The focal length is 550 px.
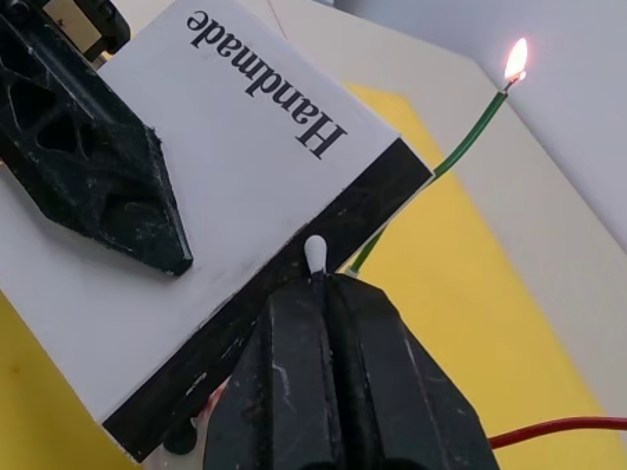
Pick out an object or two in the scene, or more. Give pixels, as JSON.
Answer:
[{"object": "green candle", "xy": [475, 132]}]

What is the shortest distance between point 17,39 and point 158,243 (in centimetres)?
5.7

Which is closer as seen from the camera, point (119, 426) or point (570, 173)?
point (119, 426)

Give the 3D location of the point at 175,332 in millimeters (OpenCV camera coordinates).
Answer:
(-28, 20, 109)

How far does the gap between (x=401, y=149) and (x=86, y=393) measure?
82mm

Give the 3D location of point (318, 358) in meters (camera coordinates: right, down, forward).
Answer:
(0.001, 0.016, 0.071)

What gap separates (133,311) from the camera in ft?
0.36

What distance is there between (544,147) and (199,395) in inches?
30.79

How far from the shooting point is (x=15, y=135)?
4.37 inches

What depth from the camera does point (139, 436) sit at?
0.11 metres

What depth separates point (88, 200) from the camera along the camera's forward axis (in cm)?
11.0

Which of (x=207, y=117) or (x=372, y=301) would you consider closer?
(x=372, y=301)

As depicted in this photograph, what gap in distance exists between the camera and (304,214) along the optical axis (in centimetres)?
11.4

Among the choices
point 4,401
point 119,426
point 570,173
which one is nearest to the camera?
point 119,426

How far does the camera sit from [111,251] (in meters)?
0.11

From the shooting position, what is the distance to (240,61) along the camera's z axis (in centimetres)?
12.6

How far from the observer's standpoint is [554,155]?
778 millimetres

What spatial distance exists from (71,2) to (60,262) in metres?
0.07
